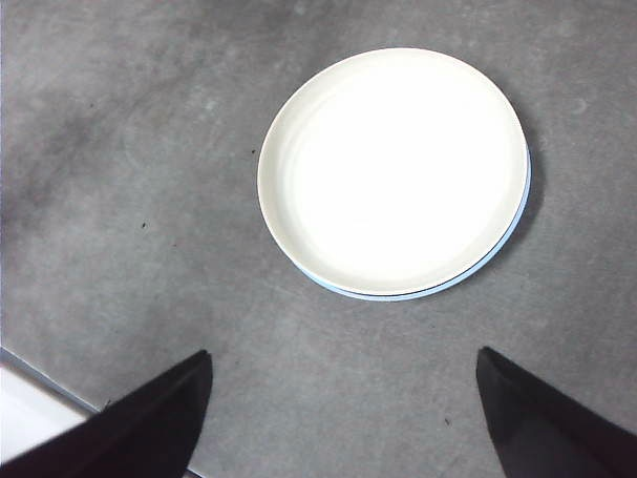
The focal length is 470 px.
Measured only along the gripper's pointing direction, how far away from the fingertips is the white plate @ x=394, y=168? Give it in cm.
~28.5 centimeters
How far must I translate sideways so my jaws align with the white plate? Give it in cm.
Right 4.1 centimeters
